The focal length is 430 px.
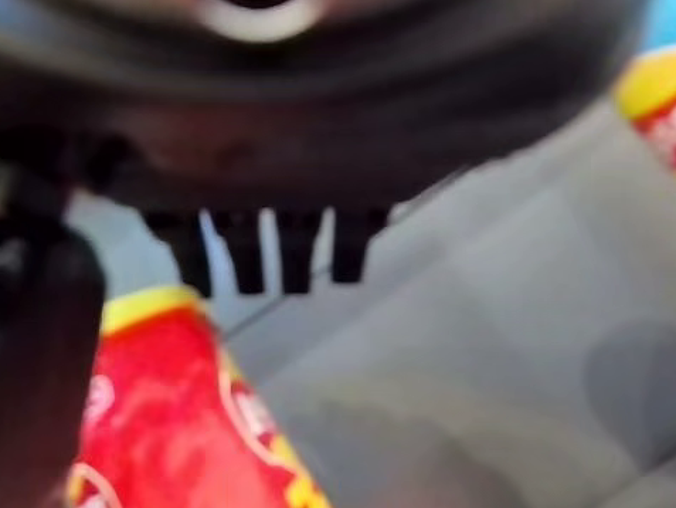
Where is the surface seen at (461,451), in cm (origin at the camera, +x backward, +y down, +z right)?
(-26.8, 12.4, 7.7)

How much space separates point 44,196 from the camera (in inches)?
2.43

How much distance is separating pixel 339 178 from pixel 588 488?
0.930ft

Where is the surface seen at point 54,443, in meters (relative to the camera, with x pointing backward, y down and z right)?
(-0.080, 0.039, -0.058)

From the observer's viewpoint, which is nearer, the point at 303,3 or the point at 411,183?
the point at 303,3

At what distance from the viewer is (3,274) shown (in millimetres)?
61

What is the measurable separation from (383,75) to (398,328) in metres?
0.25

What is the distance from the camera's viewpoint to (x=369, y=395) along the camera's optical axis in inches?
10.96

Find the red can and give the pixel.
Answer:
(227,501)

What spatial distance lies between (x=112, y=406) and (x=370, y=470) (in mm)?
200

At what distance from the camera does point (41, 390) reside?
7.3 cm

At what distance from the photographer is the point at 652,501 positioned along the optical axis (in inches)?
9.22

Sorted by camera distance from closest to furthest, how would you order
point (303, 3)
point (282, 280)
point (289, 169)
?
point (303, 3) → point (289, 169) → point (282, 280)

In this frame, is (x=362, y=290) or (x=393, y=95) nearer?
(x=393, y=95)

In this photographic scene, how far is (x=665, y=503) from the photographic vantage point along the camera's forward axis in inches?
8.92

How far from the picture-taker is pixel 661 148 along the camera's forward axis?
142 mm

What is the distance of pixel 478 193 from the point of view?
0.31 metres

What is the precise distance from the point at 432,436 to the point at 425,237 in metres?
0.13
